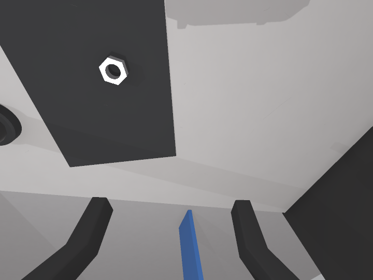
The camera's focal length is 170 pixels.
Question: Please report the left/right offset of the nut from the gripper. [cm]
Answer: left by 12.8

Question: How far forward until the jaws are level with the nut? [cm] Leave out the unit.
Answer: 23.9

